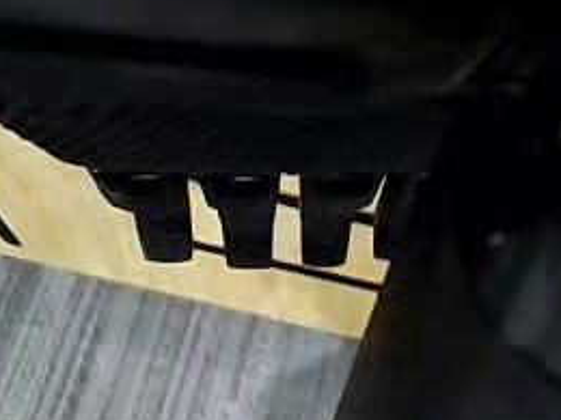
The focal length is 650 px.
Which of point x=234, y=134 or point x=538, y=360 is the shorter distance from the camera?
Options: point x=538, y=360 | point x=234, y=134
point x=538, y=360
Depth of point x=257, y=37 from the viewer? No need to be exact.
2 inches
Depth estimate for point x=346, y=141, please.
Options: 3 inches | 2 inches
3 inches
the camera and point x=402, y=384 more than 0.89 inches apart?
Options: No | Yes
Yes
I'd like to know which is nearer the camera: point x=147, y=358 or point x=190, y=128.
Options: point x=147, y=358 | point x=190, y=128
point x=190, y=128
